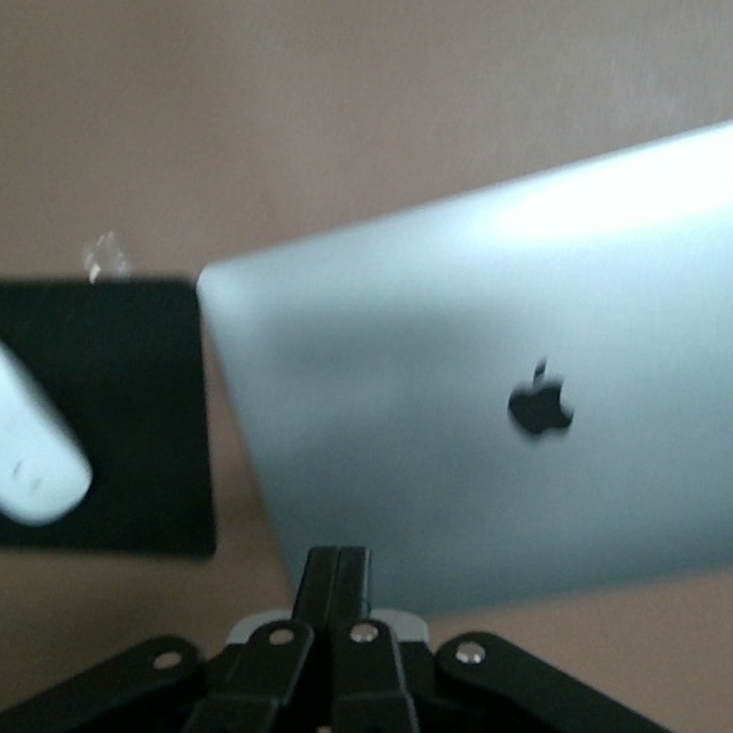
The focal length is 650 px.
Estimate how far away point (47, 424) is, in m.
0.34
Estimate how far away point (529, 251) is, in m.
0.31
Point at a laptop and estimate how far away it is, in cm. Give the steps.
Location: (584, 376)
Opposite edges: (505, 183), (613, 586)
Span in pixels = √((613 - 505)² + (586 - 183)²) = 417 px
Physical span ≈ 21.2 cm
Depth = focal length · physical span / span in pixels = 650 · 21.2 / 417 = 33.0 cm
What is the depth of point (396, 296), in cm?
32.1
